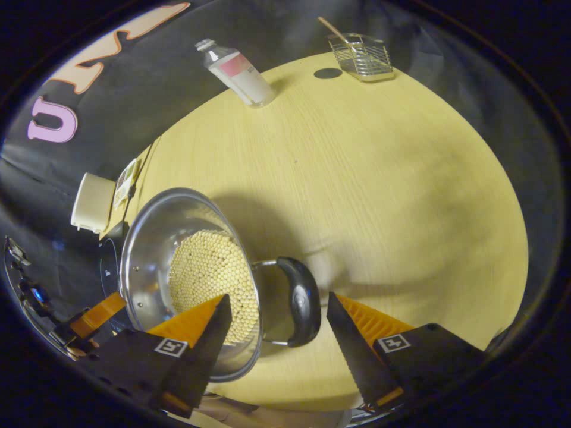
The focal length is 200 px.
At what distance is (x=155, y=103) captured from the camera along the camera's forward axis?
33.0 centimetres

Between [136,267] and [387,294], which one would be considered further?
[136,267]

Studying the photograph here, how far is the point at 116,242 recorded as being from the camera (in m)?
0.302

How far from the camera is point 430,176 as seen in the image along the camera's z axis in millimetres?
158

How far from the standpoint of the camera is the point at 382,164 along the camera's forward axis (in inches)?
7.26

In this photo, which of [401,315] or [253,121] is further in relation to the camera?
[253,121]

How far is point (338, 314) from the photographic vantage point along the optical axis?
11.2 cm

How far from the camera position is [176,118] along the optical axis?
0.416 m

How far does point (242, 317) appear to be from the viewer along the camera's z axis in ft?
0.643

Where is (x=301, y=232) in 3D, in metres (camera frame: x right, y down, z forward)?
(0.018, 0.023, 0.202)

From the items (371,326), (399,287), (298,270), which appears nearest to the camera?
(371,326)

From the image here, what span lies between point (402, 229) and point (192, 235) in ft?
0.907

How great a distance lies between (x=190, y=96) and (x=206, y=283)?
49.3cm

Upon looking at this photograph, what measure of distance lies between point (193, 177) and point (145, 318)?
30.2 centimetres

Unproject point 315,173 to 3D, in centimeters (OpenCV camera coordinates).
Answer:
(3.5, -5.3, 21.5)

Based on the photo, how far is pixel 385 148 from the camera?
0.615ft

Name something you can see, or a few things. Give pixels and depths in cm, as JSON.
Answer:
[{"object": "pot", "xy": [151, 249], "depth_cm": 25.2}]

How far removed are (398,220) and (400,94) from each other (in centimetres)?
22.0
